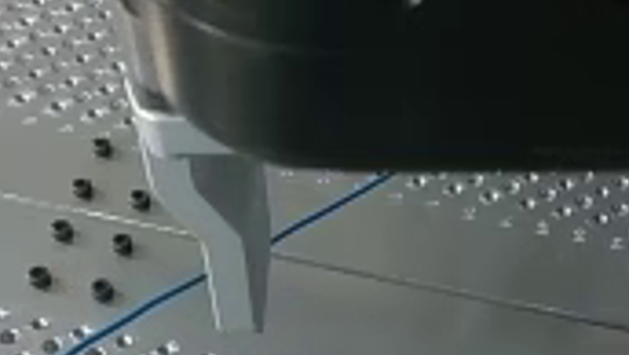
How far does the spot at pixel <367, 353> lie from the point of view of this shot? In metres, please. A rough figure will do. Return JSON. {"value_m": 0.52}
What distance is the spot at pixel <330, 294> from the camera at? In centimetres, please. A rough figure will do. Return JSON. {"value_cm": 54}
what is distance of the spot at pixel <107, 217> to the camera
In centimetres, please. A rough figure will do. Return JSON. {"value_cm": 56}
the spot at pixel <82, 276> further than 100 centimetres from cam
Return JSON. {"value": false}
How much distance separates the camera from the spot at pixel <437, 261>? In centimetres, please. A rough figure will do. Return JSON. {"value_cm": 56}
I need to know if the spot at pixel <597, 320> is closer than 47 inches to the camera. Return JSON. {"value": true}
